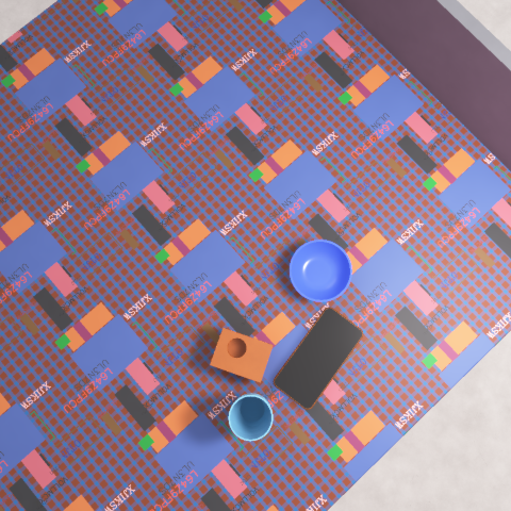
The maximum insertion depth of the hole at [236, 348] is 18 mm.
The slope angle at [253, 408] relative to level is 0°.
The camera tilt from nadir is 9°.
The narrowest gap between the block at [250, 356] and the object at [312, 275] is 84 mm.
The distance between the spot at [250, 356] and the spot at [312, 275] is 158 mm.
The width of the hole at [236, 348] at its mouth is 28 mm.
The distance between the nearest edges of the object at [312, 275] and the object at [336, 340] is 17 mm.
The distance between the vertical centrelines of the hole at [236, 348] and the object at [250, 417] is 92 mm.
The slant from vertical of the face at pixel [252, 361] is 90°.
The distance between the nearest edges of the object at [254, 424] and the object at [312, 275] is 154 mm.
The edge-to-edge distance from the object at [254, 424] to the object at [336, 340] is 26 mm.
